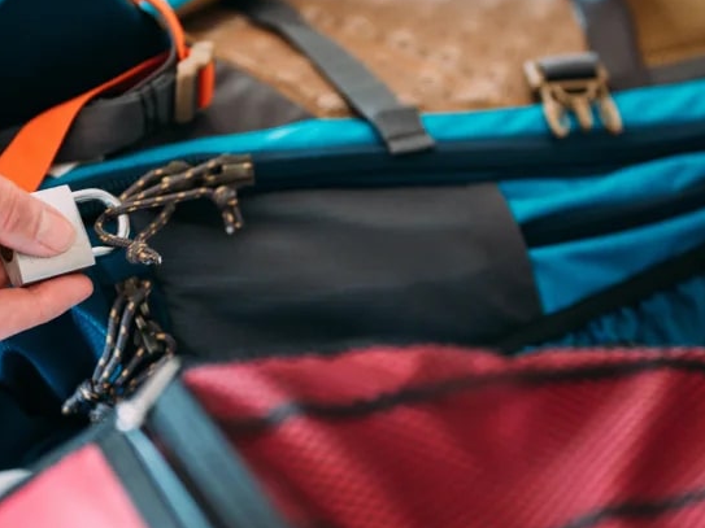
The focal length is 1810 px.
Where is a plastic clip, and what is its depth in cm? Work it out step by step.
Pixel: (573, 92)
Endpoints: (530, 61), (622, 127)
Size in the image = √((622 - 530)² + (127 - 61)²) = 113 px
Physical size ≈ 5.4 cm
Distance from the camera = focal length · physical size / size in the image = 1810 · 5.4 / 113 = 86.5 cm
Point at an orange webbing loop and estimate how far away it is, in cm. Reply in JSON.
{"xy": [16, 169], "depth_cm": 76.4}
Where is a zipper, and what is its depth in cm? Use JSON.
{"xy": [557, 151], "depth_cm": 85.4}
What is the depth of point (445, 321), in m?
0.81
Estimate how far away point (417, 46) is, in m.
0.89
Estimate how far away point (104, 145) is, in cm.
78.8
